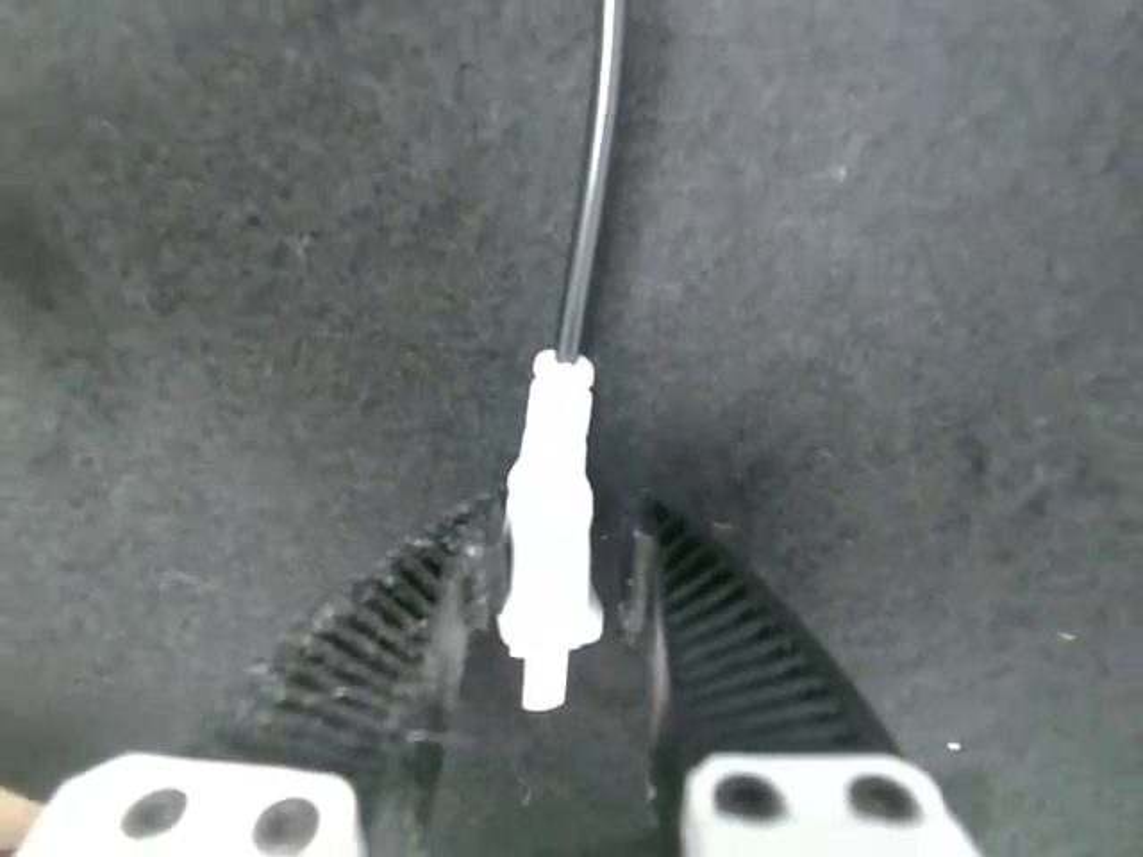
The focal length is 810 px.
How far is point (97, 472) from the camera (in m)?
0.13
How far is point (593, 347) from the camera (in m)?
0.12
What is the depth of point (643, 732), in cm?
15.0
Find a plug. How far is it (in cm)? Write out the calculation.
Location: (550, 468)
Opposite edges: (550, 350), (550, 709)
Size in the image = 709 - 350 = 359 px
True size: about 5.5 cm
Depth = focal length * true size / size in the image = 810 * 5.5 / 359 = 12.4 cm
